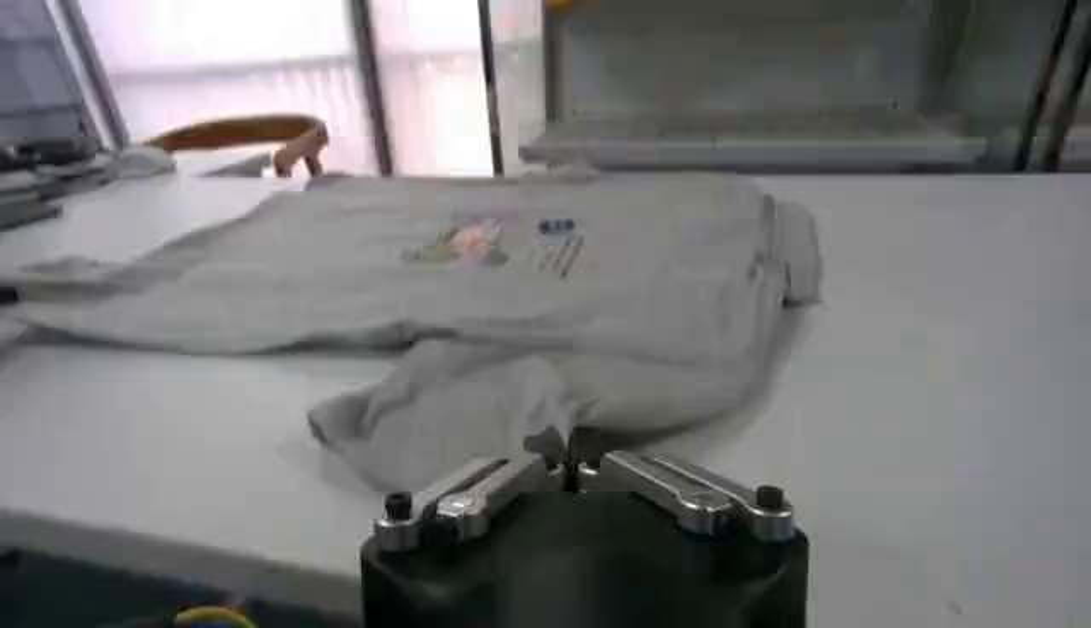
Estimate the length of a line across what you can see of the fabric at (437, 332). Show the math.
Real size ≈ 42.9 cm
Edges: (99, 340), (774, 326)
Size in the image = √((774 − 99)² + (340 − 326)²) = 675 px
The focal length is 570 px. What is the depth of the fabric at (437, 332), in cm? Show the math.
Distance = focal length × real size ÷ size in the image = 570 × 42.9 ÷ 675 = 36.2 cm
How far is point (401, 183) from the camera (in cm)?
71.3
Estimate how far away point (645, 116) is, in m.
1.45
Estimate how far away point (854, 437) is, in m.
0.24
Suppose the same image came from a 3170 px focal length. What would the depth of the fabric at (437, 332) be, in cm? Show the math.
Distance = focal length × real size ÷ size in the image = 3170 × 42.9 ÷ 675 = 201.5 cm
